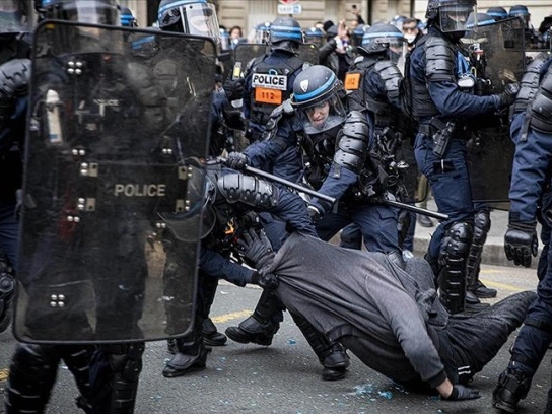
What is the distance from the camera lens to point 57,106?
3480 mm

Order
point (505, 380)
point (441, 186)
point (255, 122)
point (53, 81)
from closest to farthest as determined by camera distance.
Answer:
point (53, 81), point (505, 380), point (441, 186), point (255, 122)

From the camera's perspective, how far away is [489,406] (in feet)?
16.3

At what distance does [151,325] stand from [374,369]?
1.65m

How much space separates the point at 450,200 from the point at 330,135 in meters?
1.15

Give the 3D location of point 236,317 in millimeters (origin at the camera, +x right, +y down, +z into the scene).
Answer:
(-264, 745, 6969)

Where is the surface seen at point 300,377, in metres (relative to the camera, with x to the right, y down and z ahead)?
(0.14, 0.93, 5.60)

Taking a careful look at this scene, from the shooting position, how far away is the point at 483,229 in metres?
7.13

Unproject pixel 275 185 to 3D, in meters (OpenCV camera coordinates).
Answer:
(0.00, -0.12, 5.44)

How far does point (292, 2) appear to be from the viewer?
17062 millimetres

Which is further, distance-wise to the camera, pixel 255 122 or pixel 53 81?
pixel 255 122

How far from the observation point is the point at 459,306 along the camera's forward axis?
6.57 m

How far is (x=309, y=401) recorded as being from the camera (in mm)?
5177

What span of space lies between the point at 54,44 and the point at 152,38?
0.34 meters

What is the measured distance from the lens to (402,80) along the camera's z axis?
7.43m

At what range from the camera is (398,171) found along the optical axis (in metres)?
6.53

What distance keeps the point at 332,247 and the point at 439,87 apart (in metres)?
1.91

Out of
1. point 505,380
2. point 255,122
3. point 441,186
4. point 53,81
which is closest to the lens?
point 53,81

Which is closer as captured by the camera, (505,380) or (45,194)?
(45,194)

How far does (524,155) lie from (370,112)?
190cm

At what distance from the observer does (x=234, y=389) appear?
17.7ft

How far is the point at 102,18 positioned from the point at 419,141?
3.58 meters
